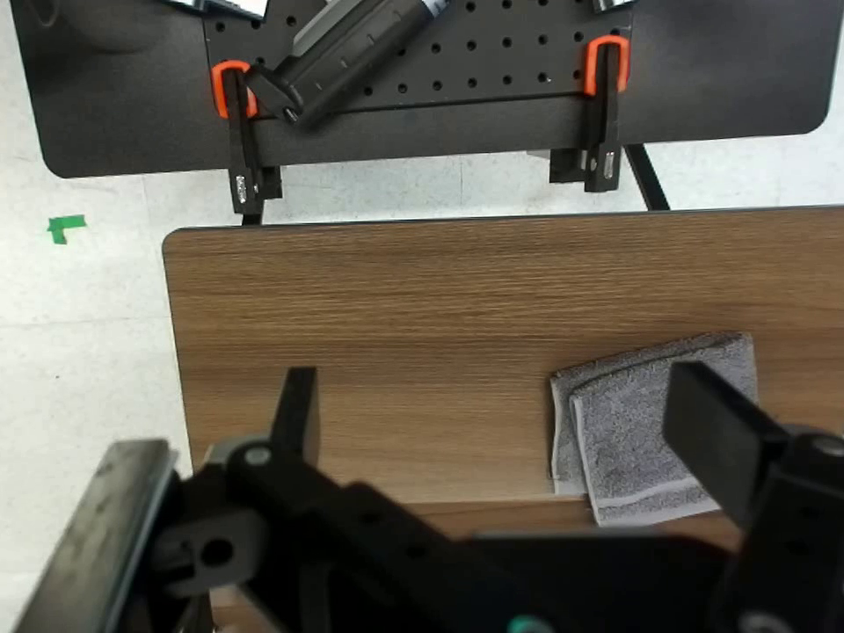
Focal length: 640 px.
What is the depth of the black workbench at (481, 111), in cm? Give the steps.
Actual size: about 58.2 cm
Edge pixels: (33, 111), (827, 111)
Size in pixels = 827 - 33 = 794 px
Depth = focal length * actual size / size in pixels = 640 * 58.2 / 794 = 46.9 cm
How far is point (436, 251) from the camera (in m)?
0.560
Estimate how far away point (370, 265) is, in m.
0.560
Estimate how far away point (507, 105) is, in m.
0.469
